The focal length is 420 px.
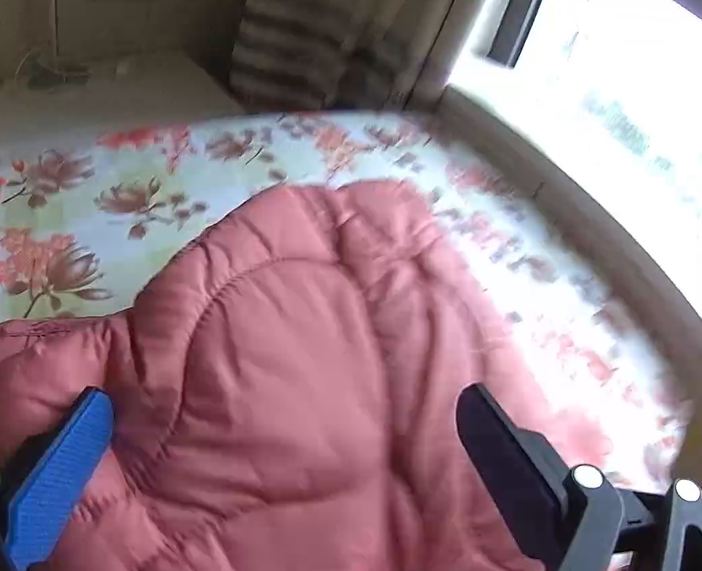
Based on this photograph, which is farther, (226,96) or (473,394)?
(226,96)

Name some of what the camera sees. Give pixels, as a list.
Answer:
- pink quilted jacket (287,369)

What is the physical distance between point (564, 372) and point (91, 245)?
41.7 centimetres

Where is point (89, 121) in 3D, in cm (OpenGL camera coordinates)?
(-47.9, 31.1, -62.7)

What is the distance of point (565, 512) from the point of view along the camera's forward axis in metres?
0.067

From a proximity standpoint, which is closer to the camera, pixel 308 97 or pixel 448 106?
pixel 448 106

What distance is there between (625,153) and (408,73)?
1.781 ft

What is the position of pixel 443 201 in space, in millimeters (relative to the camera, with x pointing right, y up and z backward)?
(109, 96, -471)

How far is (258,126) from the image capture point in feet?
1.514

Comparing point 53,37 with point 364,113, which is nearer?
point 364,113

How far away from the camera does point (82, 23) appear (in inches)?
28.05

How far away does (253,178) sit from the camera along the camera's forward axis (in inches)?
15.48

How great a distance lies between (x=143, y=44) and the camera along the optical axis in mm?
867

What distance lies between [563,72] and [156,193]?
3.142ft

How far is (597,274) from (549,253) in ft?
0.283

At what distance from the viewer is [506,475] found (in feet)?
0.285

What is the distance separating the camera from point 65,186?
1.014ft

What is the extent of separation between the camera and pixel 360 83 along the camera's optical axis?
0.759 m
